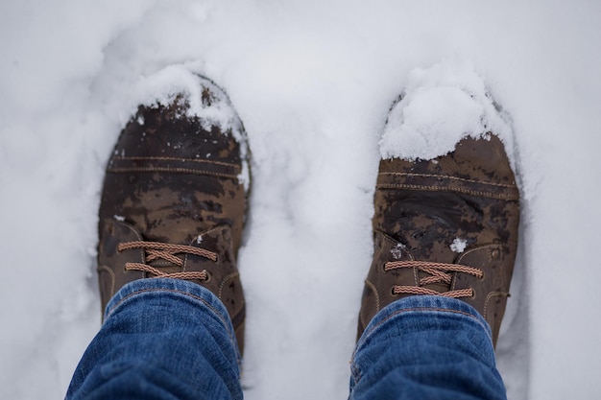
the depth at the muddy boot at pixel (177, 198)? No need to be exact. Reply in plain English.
Relative to the camera, the muddy boot at pixel (177, 198) sits at a depth of 52 cm.

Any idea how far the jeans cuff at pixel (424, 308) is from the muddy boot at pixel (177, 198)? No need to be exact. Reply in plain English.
Taking depth into account, the jeans cuff at pixel (424, 308) and the muddy boot at pixel (177, 198) are 20 cm apart.

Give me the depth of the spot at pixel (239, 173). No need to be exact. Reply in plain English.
The image puts the spot at pixel (239, 173) at a depth of 54 cm.

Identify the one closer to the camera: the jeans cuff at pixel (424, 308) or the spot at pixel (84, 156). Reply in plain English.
From the camera's viewpoint, the closer of the jeans cuff at pixel (424, 308) and the spot at pixel (84, 156) is the jeans cuff at pixel (424, 308).

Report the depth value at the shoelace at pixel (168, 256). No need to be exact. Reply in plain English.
The shoelace at pixel (168, 256) sits 50 cm from the camera.

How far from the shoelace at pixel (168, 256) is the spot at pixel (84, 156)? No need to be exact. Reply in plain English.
The 3D distance between the spot at pixel (84, 156) and the shoelace at pixel (168, 256) comes to 12 cm.

